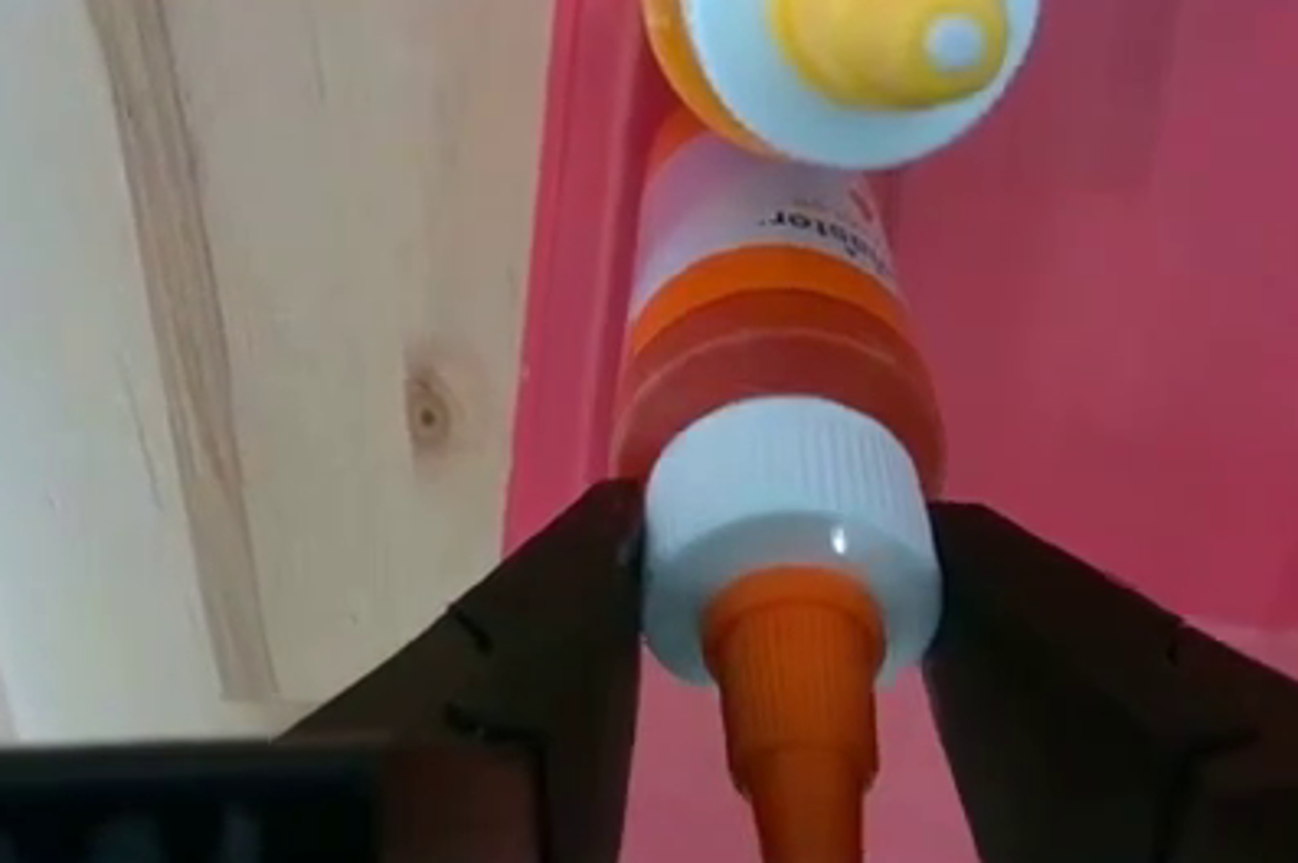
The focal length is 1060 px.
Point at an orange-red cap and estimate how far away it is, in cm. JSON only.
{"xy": [792, 629], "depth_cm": 8.5}
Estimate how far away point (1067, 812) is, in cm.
7.3
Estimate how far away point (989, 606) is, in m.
0.084
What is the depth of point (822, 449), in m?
0.092
